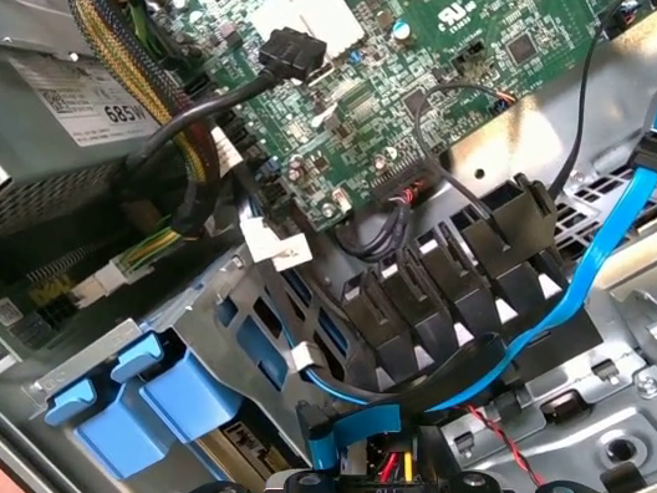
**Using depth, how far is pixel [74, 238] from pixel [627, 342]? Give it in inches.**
approx. 9.9 in

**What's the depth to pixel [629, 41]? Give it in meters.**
approx. 0.256 m

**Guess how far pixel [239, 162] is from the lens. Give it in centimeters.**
approx. 22.9 cm

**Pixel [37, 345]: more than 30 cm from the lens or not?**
nope

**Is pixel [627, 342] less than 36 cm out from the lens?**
yep

